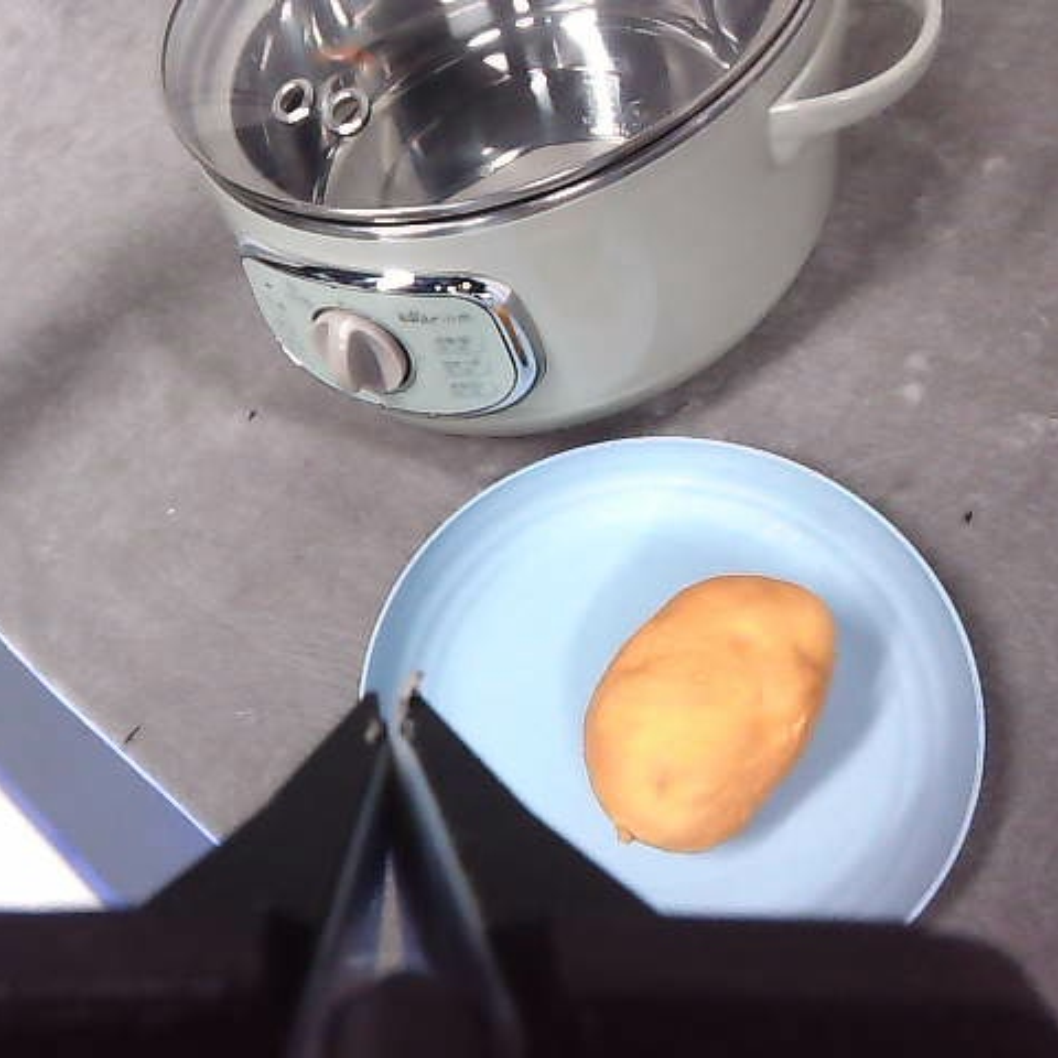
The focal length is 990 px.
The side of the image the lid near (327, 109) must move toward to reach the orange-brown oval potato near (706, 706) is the right.
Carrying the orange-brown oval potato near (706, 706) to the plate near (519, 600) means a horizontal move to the left in the frame.
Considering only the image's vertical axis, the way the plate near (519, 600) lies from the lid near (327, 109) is down.
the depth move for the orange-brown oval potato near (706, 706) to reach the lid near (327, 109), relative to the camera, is farther
